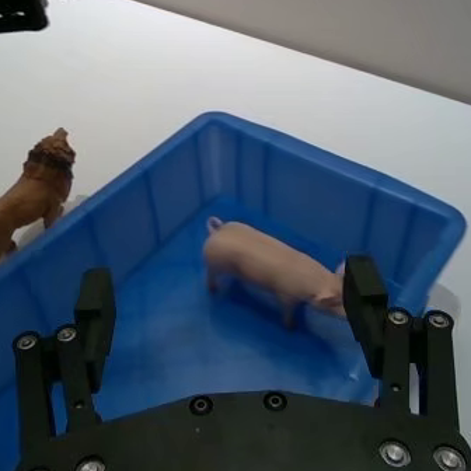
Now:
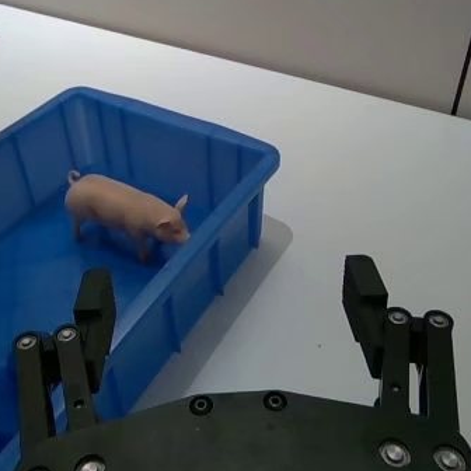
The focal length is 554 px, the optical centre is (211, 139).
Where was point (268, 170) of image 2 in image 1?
[454, 243]
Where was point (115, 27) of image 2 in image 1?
[230, 25]
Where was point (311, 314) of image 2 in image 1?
out of view
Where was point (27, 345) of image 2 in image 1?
on the gripper
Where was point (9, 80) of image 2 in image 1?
[121, 84]
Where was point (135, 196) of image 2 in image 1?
[288, 257]
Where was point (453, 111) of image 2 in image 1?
out of view
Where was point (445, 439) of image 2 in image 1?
on the gripper
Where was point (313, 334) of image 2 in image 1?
out of view
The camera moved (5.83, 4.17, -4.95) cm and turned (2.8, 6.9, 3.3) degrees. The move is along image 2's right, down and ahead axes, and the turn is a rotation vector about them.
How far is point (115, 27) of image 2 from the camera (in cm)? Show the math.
Same point in image 1: (230, 25)
Lens distortion: small
With the camera's turn undone = (230, 25) rotated by (-2.8, -6.9, -3.3) degrees = (158, 54)
Disparity in x = 158 - 115 = 43 px
Pixels from centre = 158 - 211 = -53 px
Depth = (focal length * move right - pixels from centre * move ahead) / disparity = (554 * 5.83 - (-53) * (-4.95)) / 43 = (3229.82 - 262.35) / 43 = 2967.47 / 43 = 69.0 cm
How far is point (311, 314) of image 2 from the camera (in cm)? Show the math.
Same point in image 1: out of view, so can't triangulate
Depth ≈ 33.4 cm
